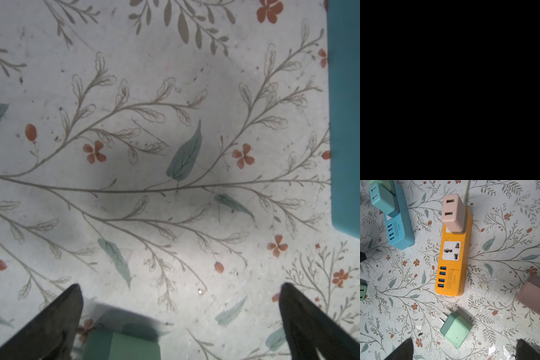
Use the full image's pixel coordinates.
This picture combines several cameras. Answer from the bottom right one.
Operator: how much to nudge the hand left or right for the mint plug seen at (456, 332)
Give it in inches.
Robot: 0.5in left.
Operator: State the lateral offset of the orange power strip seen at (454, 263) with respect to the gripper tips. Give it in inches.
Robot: 0.7in left.
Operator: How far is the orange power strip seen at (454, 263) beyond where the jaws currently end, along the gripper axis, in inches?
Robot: 5.5in.
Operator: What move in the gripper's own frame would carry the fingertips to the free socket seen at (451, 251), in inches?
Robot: 0.9in left, 1.4in up and 6.1in forward.
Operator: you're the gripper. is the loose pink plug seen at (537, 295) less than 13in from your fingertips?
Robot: Yes.
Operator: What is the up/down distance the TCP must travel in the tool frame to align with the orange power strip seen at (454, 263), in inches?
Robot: 0.7in up.
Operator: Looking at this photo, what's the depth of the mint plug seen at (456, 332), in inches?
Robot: 7.9in.
